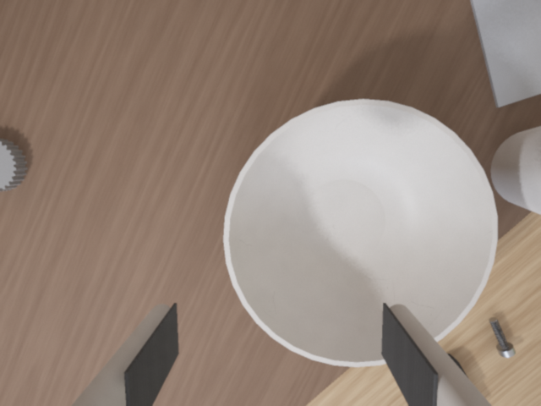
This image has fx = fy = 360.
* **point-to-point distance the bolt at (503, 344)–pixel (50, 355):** 34.6 centimetres
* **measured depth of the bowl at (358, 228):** 26.1 centimetres
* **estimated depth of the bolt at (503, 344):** 26.6 centimetres
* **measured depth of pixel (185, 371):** 28.2 centimetres
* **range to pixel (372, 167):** 25.2 centimetres
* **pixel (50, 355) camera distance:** 28.2 centimetres
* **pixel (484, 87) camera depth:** 25.1 centimetres
